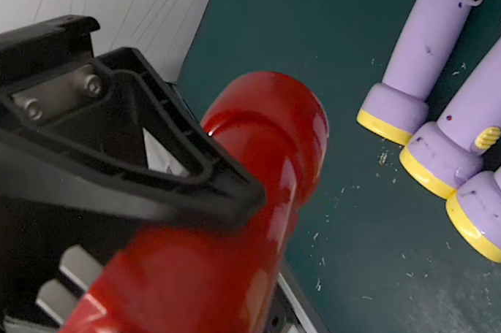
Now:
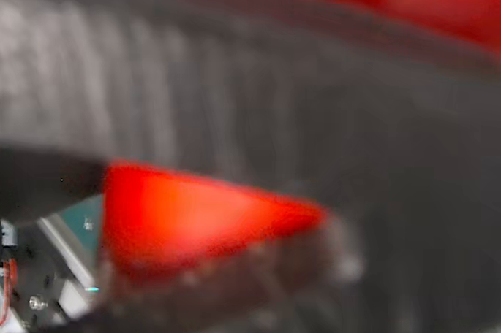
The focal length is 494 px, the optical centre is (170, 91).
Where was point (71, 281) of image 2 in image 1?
[302, 330]
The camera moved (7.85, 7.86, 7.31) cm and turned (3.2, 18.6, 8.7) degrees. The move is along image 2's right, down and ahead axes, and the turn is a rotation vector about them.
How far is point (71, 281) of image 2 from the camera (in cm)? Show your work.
In image 1: (302, 330)
Lens distortion: small, but non-square pixels can throw off triangulation
Estimated depth: about 37.1 cm
